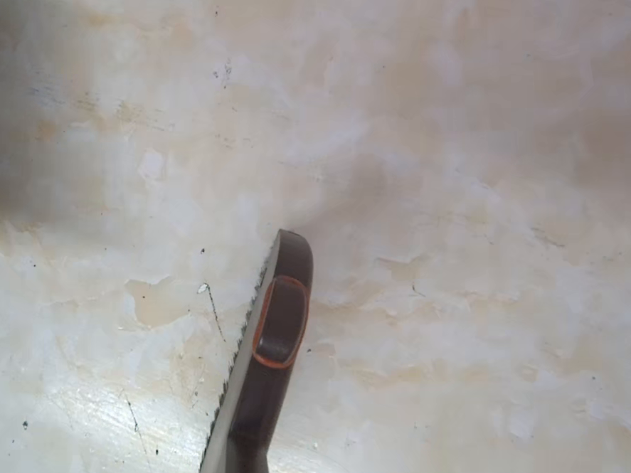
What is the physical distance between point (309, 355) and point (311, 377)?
1.2 centimetres

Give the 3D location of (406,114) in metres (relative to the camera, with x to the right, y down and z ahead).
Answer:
(0.048, -0.065, 0.284)

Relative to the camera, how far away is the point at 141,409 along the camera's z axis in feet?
0.924

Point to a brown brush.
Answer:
(268, 344)

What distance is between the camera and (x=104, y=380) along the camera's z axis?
0.282m

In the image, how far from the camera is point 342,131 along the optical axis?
284 mm

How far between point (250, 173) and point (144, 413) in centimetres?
15.2

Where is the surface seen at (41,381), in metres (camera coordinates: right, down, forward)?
(-0.176, 0.087, 0.282)

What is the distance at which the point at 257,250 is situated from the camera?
28.3 centimetres

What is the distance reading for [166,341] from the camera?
0.282 m

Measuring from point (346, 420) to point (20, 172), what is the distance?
24.8 cm

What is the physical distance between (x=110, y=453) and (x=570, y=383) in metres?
0.267

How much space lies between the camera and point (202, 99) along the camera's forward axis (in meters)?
0.284

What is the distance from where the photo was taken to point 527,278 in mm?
283

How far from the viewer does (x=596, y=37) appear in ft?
0.935
